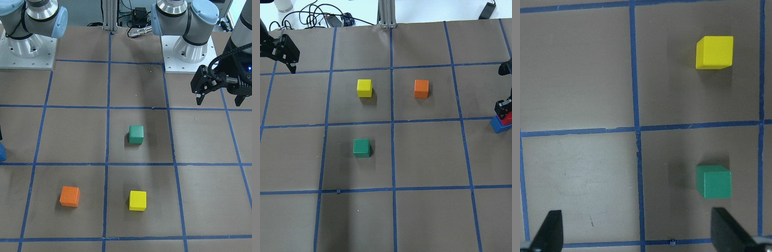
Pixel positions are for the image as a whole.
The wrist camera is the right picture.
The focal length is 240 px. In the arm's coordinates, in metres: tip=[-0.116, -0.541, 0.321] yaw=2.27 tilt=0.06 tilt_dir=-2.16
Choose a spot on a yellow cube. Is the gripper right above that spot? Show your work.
Yellow cube: pixel (715, 52)
Where the gripper would land: (626, 147)
Gap right in the image ≈ 0.155 m
Gap up in the image ≈ 0.169 m
Image right, in the arm's axes = (cos(yaw), sin(yaw)) = (cos(2.27), sin(2.27)) = (-0.644, 0.765)
Image up, in the arm's axes = (-sin(yaw), cos(yaw)) = (-0.765, -0.644)
Move = gap right × image right + gap up × image up = 0.155 × (-0.644, 0.765) + 0.169 × (-0.765, -0.644) = (-0.229, 0.010) m
Target = tip + move = (-0.116, -0.541) + (-0.229, 0.010) = (-0.345, -0.531) m
Length of the move = √((-0.229)² + 0.010²) = 0.229 m
Lined up (within 0.02 m)? 0.229 ≥ 0.02, so no
